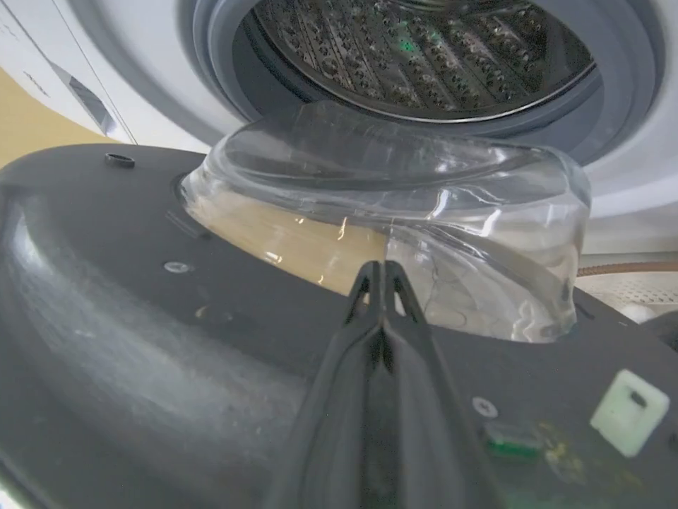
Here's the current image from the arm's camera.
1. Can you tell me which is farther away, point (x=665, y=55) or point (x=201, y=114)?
Point (x=201, y=114)
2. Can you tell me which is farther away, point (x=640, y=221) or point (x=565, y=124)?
Point (x=640, y=221)
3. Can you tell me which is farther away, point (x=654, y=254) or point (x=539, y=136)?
Point (x=654, y=254)
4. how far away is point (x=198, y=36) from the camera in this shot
~229 mm
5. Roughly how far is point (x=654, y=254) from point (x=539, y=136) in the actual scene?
~222 mm
